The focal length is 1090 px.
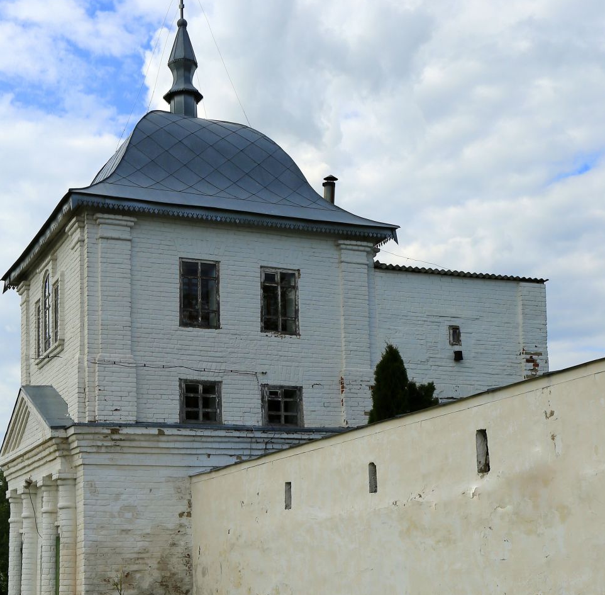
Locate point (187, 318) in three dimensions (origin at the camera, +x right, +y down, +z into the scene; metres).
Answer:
(-2.17, 0.40, 20.46)

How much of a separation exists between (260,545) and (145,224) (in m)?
6.83

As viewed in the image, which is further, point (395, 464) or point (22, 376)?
point (22, 376)

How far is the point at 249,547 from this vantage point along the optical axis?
55.6 ft

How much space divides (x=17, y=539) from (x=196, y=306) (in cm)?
706

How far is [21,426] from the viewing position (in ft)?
72.4

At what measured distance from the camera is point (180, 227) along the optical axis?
20.7m

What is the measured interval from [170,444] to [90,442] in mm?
1424

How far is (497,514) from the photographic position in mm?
11446

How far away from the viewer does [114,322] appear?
64.9ft

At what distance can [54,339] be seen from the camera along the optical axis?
21586 millimetres

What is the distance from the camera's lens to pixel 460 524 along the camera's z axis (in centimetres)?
1204

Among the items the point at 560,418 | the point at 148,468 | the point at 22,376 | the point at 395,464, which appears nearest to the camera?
the point at 560,418

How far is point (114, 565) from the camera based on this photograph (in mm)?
18635

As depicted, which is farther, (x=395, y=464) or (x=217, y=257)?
(x=217, y=257)

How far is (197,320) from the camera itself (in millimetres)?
20545

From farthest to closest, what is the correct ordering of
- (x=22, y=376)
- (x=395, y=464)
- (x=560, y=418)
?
(x=22, y=376), (x=395, y=464), (x=560, y=418)

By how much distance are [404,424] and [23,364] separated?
13113 millimetres

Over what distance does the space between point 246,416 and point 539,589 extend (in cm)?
1026

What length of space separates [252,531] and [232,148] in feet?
29.1

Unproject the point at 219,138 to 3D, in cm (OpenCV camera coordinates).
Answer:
(-173, -329, 2267)

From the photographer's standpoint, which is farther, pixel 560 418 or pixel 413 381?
pixel 413 381

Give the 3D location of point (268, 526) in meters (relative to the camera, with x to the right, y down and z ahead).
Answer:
(-0.51, 3.45, 16.40)
